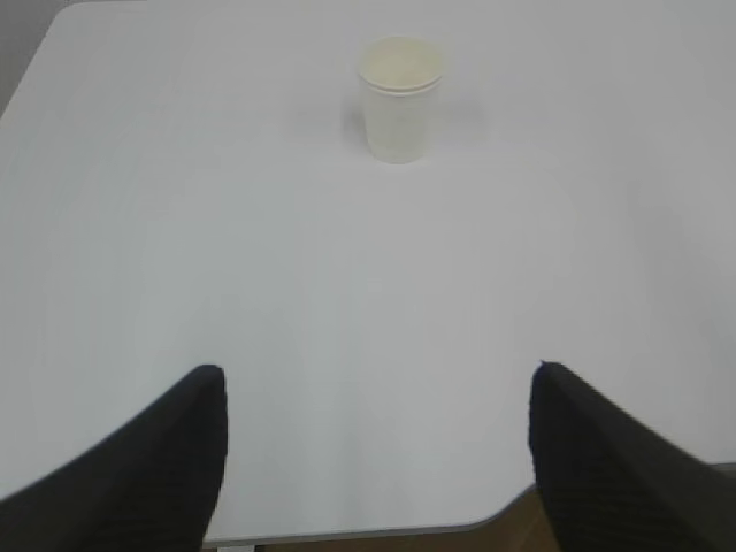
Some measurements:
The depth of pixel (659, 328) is 39.4 centimetres.
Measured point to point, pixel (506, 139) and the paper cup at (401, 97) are 13.1 centimetres apart.
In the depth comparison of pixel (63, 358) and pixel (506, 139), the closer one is pixel (63, 358).
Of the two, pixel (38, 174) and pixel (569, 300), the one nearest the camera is pixel (569, 300).
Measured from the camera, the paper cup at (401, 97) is 44.0 centimetres away.
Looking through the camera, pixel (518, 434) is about 34.7 centimetres away.
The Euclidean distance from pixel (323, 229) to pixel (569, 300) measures 19.4 centimetres.
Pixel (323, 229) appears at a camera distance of 45.3 centimetres.
